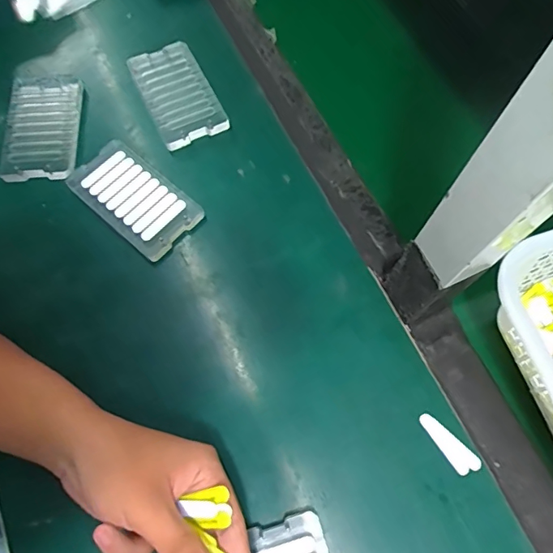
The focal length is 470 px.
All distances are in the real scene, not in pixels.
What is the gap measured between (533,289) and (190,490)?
1.044 ft

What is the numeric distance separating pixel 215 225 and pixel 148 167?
0.09 m

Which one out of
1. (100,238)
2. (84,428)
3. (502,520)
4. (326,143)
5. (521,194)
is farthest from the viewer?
(326,143)

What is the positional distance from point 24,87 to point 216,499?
1.457 feet

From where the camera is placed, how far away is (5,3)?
55.6cm

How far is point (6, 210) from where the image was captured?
1.505 feet

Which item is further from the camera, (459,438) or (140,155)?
(140,155)

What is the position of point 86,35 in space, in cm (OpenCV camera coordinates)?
(-21.6, -27.3, 53.2)

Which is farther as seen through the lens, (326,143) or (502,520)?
(326,143)

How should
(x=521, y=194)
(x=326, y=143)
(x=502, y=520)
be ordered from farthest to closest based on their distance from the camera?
(x=326, y=143) > (x=502, y=520) > (x=521, y=194)

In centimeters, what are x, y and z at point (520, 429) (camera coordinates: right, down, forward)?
(19.5, 12.2, 37.7)

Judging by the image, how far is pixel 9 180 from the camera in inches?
18.07

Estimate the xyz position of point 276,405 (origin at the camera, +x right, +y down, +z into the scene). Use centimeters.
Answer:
(0.0, 10.6, 38.5)

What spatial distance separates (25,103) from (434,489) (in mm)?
519

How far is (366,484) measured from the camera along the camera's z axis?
1.184 feet

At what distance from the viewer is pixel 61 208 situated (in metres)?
0.45

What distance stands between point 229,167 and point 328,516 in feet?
1.05

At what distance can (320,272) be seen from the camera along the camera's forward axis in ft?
1.41

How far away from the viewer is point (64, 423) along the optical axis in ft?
0.98

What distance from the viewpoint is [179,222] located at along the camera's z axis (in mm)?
433

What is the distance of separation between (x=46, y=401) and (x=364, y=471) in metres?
0.24

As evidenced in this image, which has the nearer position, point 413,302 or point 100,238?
point 413,302

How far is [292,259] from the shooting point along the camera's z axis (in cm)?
44.0
